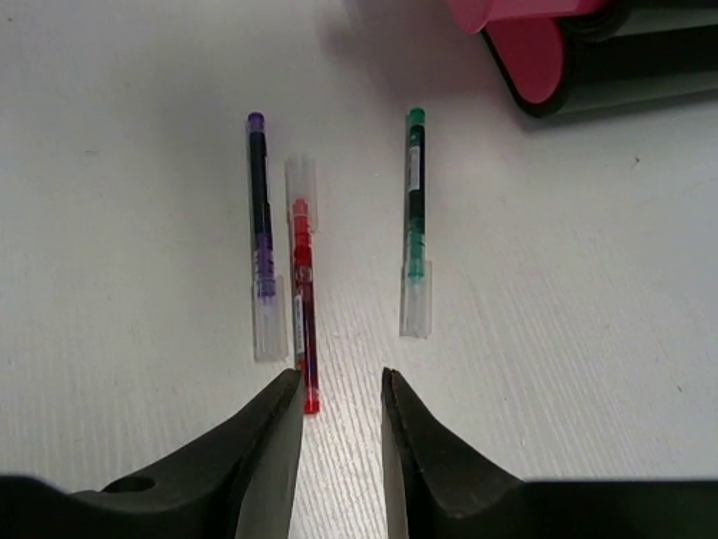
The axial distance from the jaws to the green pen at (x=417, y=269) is 13 centimeters.
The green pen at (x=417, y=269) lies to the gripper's right.
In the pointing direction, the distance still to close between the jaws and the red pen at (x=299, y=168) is 18 centimeters.
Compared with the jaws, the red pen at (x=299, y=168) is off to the left.
